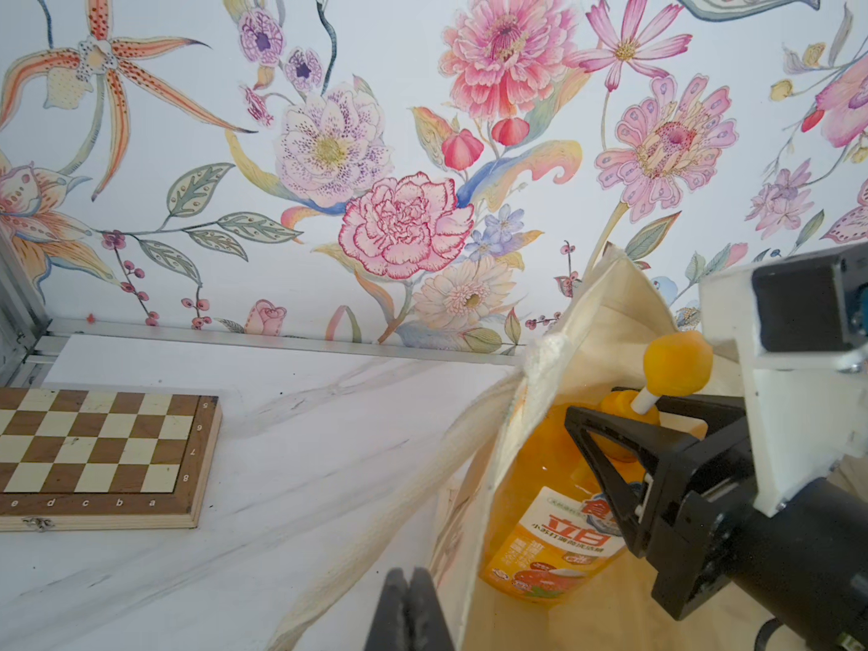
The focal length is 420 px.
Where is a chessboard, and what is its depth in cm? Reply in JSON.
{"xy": [12, 457], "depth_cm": 35.8}
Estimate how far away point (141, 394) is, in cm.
42.2
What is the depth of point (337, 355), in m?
0.550
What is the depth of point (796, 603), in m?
0.153
